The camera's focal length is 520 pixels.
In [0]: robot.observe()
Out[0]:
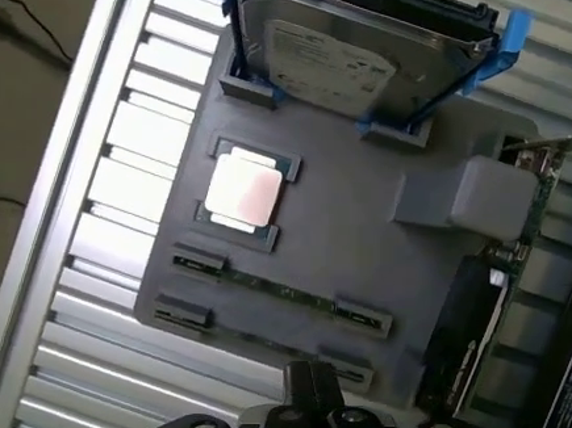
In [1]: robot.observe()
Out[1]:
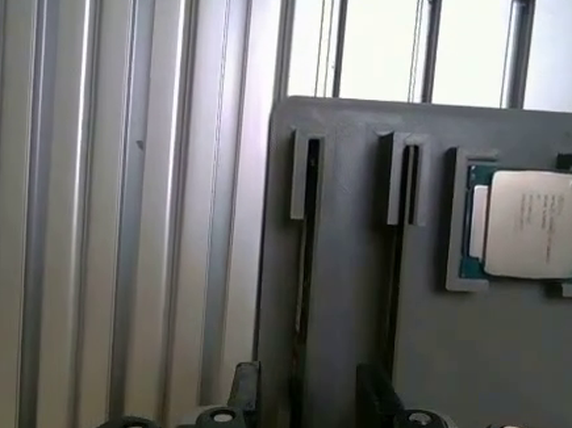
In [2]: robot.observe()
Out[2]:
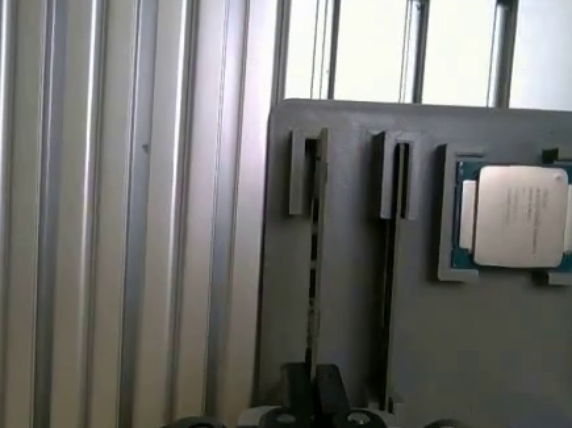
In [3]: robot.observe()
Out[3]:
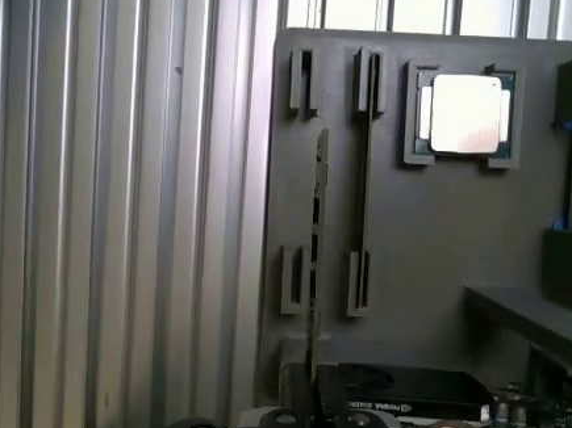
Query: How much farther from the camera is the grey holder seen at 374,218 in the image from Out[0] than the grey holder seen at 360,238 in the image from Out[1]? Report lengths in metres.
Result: 0.124
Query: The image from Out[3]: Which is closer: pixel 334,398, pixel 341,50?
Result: pixel 334,398
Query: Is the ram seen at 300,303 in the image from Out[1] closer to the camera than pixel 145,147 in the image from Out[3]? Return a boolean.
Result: True
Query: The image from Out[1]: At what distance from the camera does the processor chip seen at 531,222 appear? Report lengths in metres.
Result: 0.205
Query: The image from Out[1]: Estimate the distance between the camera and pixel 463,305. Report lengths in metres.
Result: 0.218
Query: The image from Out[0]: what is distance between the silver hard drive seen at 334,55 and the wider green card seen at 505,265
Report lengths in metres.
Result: 0.144
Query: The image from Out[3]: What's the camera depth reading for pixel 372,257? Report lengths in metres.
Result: 0.285
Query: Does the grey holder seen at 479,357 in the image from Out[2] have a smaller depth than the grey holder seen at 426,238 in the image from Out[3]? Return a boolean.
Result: True
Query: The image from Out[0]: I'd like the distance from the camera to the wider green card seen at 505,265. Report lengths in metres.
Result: 0.278
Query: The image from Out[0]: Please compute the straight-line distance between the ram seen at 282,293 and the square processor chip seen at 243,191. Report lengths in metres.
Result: 0.071
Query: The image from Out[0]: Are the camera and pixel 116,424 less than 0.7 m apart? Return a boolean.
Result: True
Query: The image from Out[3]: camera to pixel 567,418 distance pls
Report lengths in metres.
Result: 0.246
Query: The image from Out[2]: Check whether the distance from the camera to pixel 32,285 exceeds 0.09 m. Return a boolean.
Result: True
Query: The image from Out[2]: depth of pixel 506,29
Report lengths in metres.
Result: 0.238
